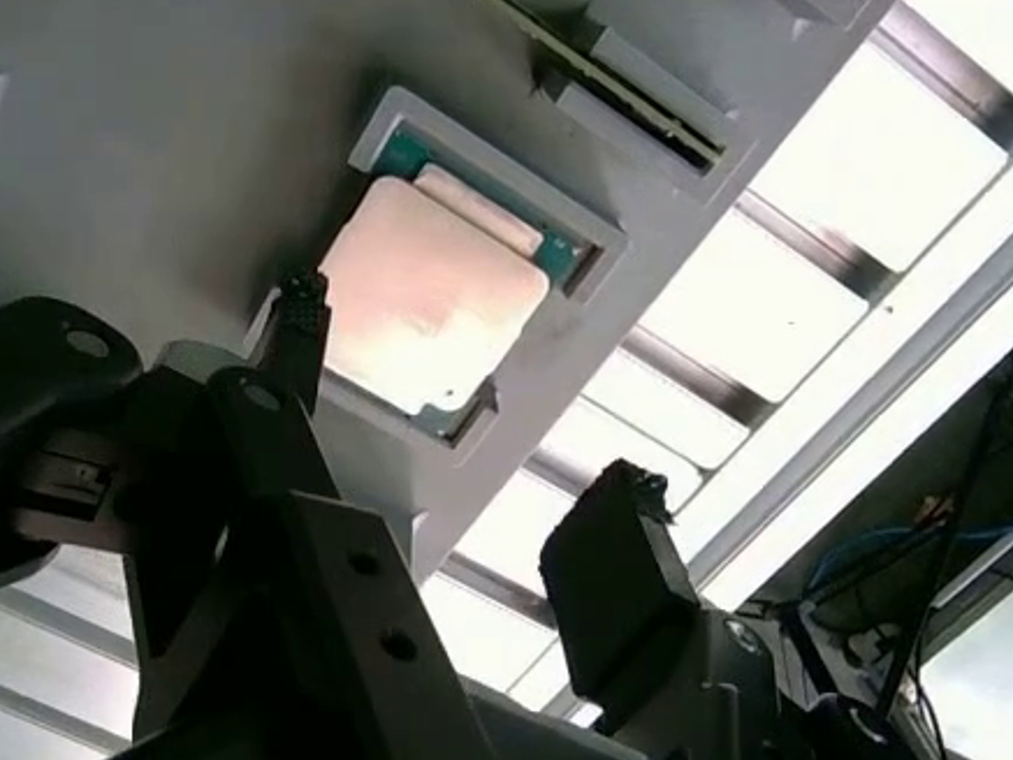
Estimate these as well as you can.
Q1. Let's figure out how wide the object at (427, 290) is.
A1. Approximately 1.7 inches.

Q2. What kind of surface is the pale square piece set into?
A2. It is set into a recess in a smooth grey panel.

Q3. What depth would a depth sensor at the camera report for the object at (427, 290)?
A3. It's 7.5 inches away.

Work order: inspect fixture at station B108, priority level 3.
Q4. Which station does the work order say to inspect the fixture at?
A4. The work order says station B108.

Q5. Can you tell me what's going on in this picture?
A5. Two black gripper fingers are near a pale, rounded square piece on a teal part, which sits in a recess in a grey panel.

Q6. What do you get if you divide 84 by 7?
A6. 12

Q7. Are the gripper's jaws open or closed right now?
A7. The gripper is open, with a wide gap between its two fingers.

